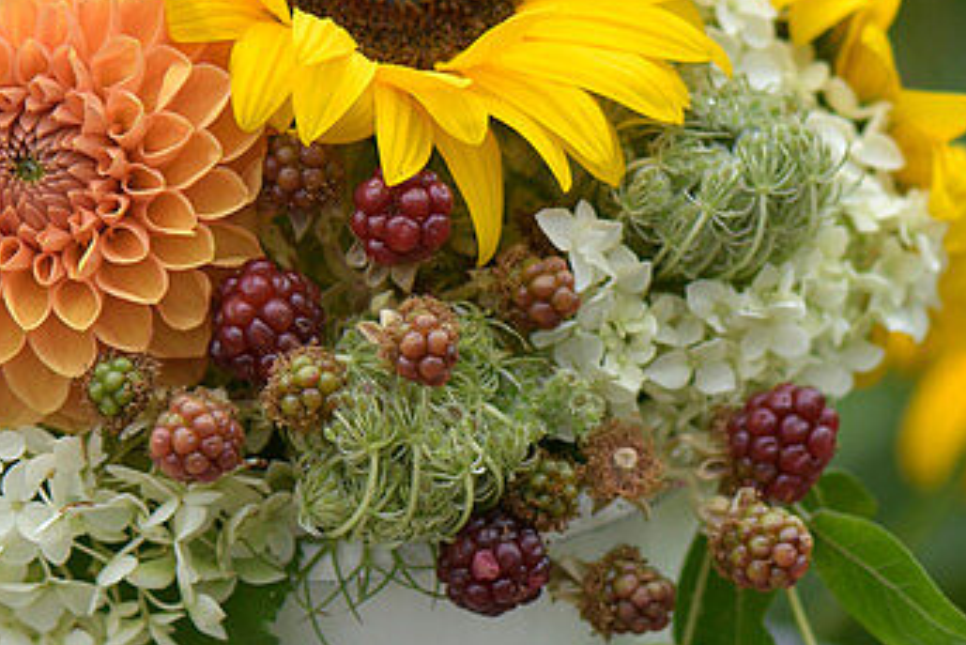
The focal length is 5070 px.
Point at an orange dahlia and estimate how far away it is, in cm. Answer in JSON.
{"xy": [43, 184], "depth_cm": 99.0}
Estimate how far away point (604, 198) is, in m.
1.021
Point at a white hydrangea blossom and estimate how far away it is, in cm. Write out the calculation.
Pixel: (789, 294)
Endpoints: (649, 418), (866, 102)
Apparent size = √((866 − 649)² + (418 − 102)²) = 383 px
True size ≈ 7.8 cm
Distance = focal length × true size ÷ apparent size = 5070 × 7.8 ÷ 383 = 103.3 cm
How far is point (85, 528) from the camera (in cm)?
99.8
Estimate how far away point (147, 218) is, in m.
0.988
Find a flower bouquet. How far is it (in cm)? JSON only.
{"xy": [316, 367], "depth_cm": 97.9}
